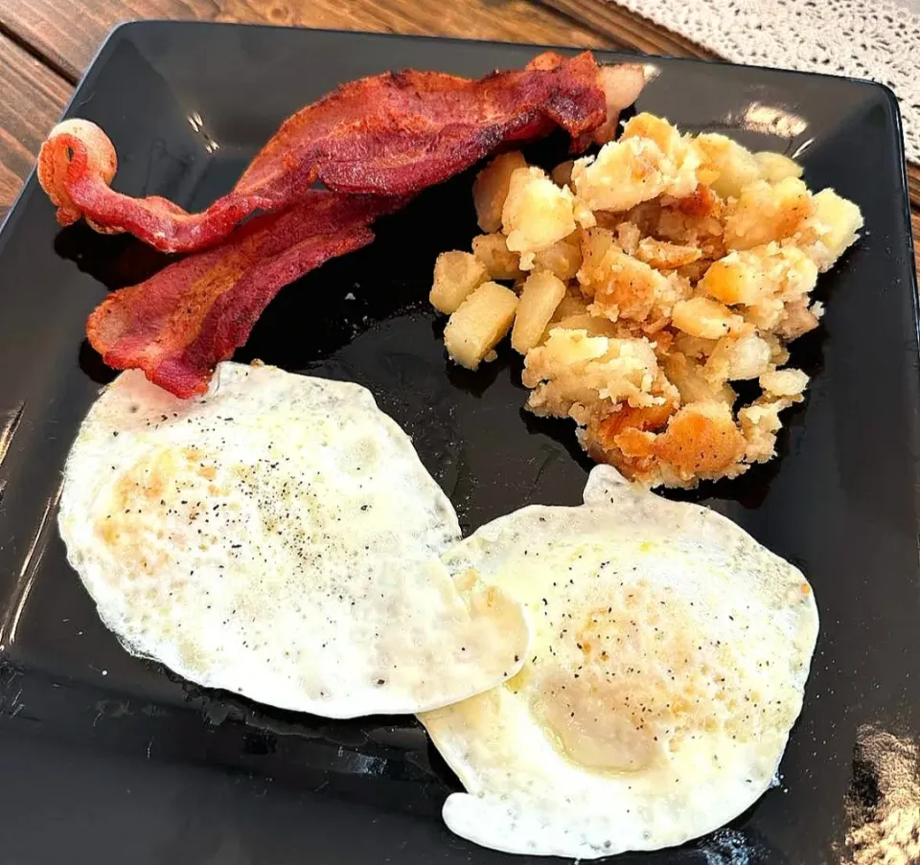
Input: 12 centimetres of clearance, enough for the fried egg at (281, 547)?
Output: yes
Input: Does the pile of fried potatoes at (649, 294) stretch wider than 6 centimetres?
Output: yes
Input: Along its longest axis, how long is the fried egg at (281, 547)?
Output: 12.8 centimetres
Input: What would a ruler say the strip of bacon at (350, 143) is, lengthwise?
Output: 17.4 centimetres
Input: depth from camera for the pile of fried potatoes at (649, 294)
Output: 34.8 centimetres
Input: What's the grasp width for the strip of bacon at (350, 143)?
Output: 3.0 centimetres
Input: Depth to the strip of bacon at (350, 143), please.
Output: 37.6 centimetres
Input: Could you tell me how far apart the fried egg at (281, 547) and the strip of bacon at (350, 143) really are?
Output: 12.1 centimetres
